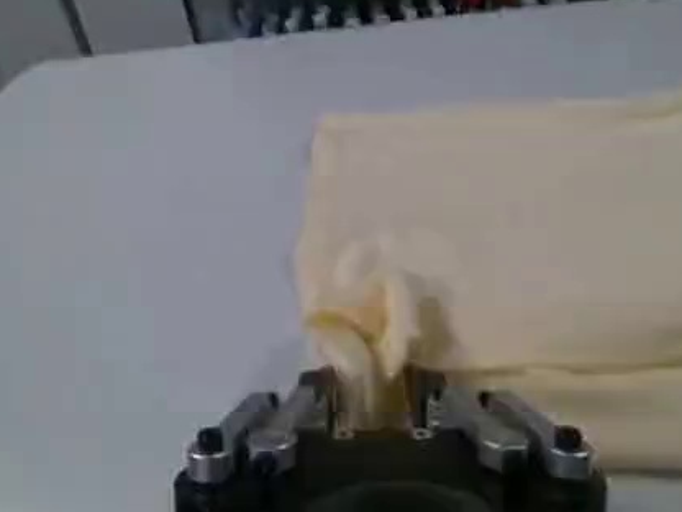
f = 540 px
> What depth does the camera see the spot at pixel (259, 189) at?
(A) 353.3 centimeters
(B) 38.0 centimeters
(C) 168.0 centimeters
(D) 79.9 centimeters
B
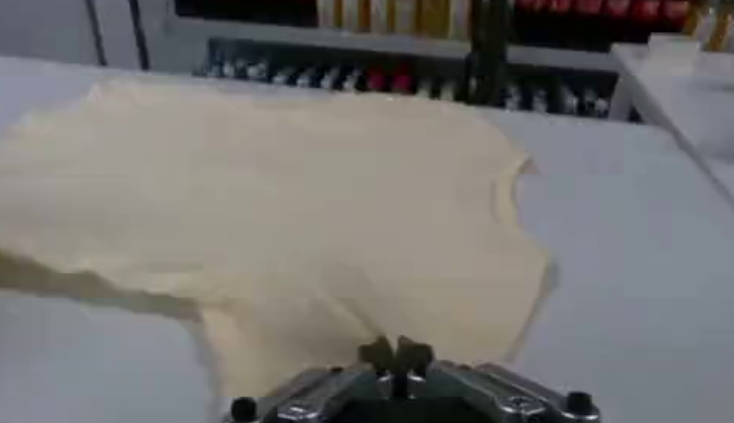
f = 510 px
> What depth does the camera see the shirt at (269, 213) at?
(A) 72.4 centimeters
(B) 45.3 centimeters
B
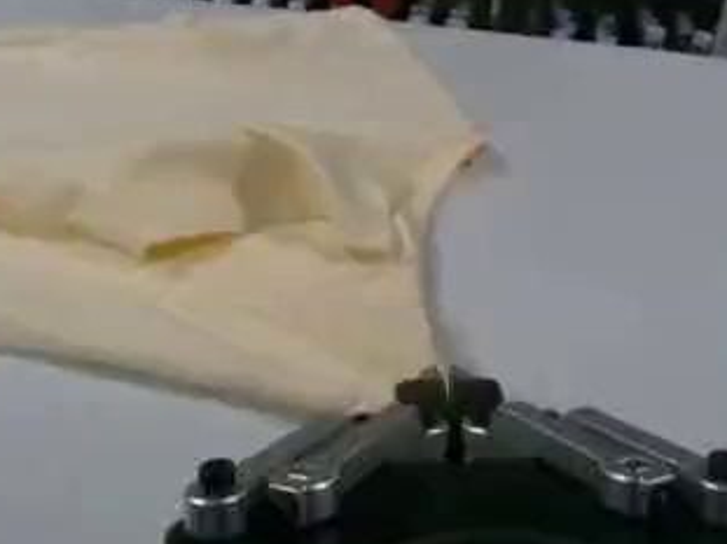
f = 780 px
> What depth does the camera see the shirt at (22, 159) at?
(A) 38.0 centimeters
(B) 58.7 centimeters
A
